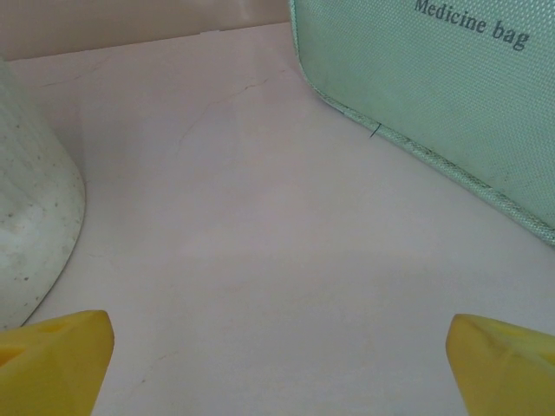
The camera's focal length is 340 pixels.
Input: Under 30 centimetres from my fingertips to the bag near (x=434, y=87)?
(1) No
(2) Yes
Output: (2) Yes
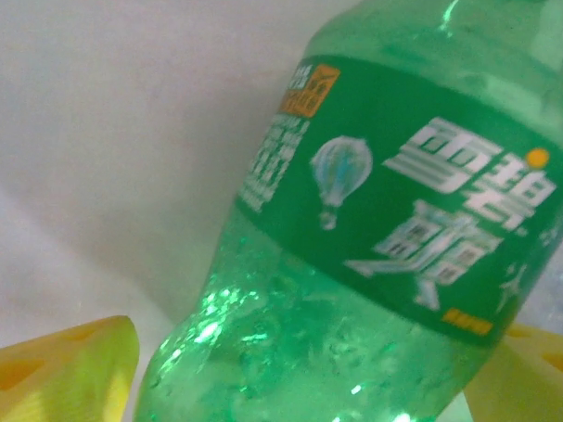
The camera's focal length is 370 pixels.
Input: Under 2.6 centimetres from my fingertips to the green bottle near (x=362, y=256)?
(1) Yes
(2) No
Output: (2) No
